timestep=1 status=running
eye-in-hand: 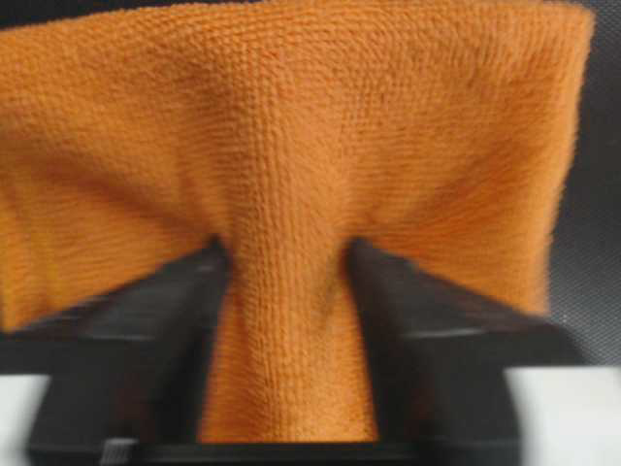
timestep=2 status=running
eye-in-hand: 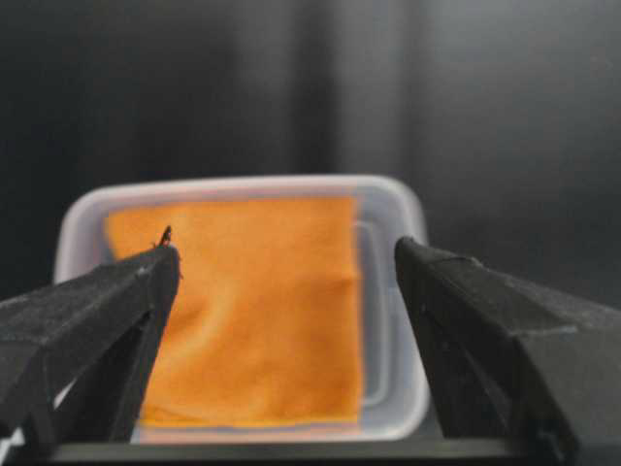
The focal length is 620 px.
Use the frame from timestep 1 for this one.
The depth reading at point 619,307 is 6.5 inches.
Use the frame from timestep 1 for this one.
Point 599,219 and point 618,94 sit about 1.3 inches from each other.
